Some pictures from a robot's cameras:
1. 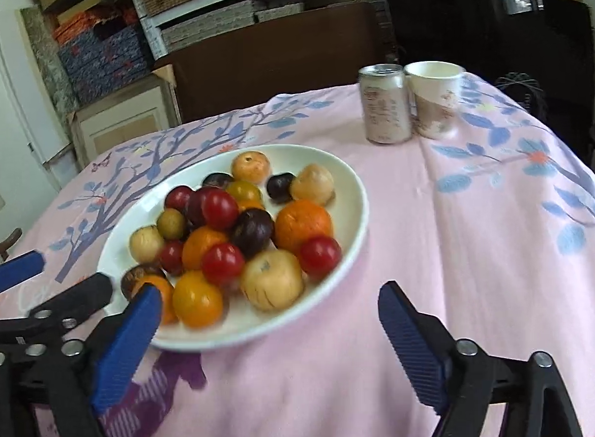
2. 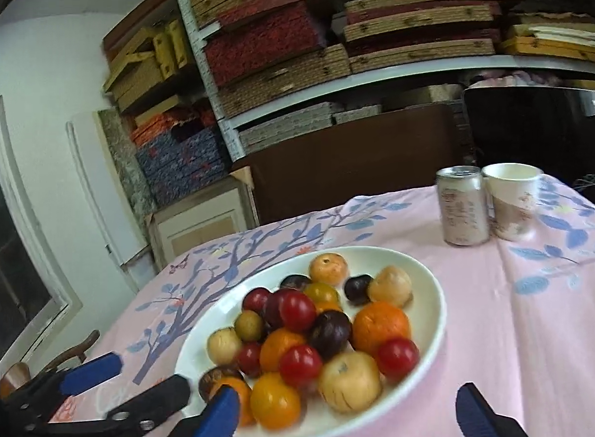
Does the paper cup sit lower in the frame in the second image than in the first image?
Yes.
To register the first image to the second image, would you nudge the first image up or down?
Down.
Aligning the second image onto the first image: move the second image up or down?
Up.
